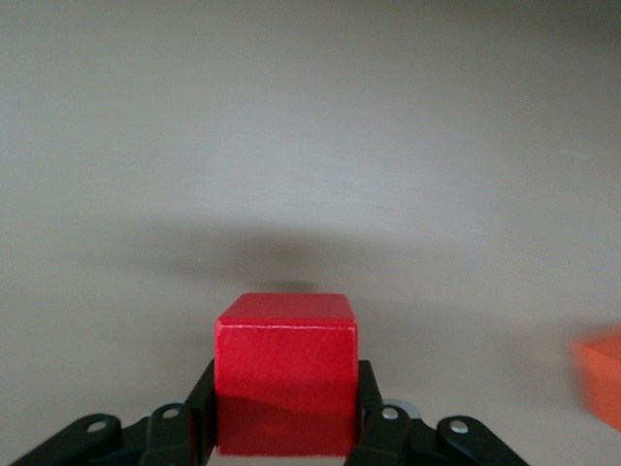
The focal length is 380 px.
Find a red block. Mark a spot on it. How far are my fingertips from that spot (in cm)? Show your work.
Where the fingertips would meet: pixel (289, 379), depth ≈ 16.4 cm
Red block: pixel (285, 345), depth ≈ 13.1 cm
Ahead = object depth - fingertip depth = 13.1 - 16.4 = -3.3 cm
Right of the fingertips ≈ 0.1 cm
Down from the fingertips ≈ -2.5 cm
Total distance = sqrt(ahead^2 + right^2 + down^2) = sqrt((-3.3)^2 + 0.1^2 + (-2.5)^2) = 4.1 cm
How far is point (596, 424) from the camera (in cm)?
25.4
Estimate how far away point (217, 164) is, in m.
0.233
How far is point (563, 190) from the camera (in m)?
0.244
